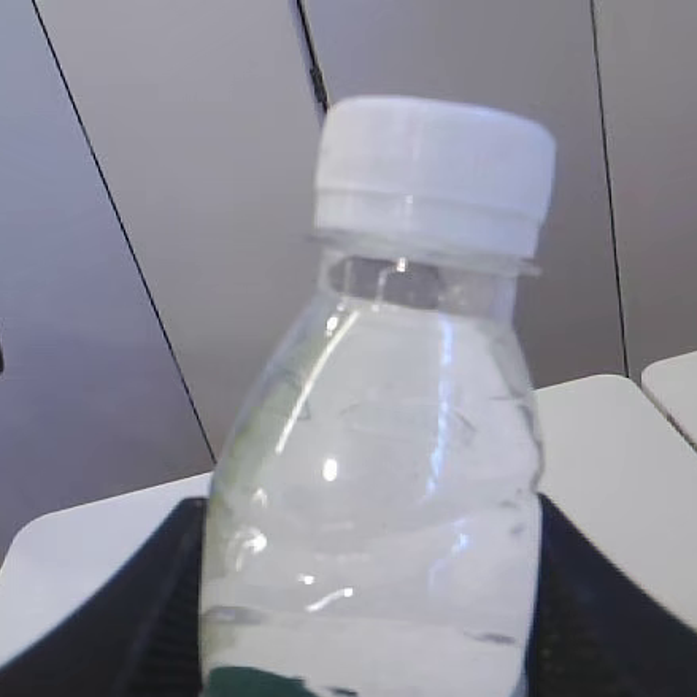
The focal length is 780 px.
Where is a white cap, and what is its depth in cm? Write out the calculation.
Pixel: (437, 173)
Opposite edges: (320, 157), (549, 188)
Size in the image = √((549 − 320)² + (188 − 157)²) = 231 px
Actual size ≈ 3.1 cm
Depth = focal length × actual size / size in the image = 780 × 3.1 / 231 = 10.5 cm
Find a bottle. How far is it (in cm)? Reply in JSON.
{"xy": [370, 546], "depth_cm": 9.4}
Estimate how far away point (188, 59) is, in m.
1.172
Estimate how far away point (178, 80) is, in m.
1.188
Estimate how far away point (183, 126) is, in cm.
122.3
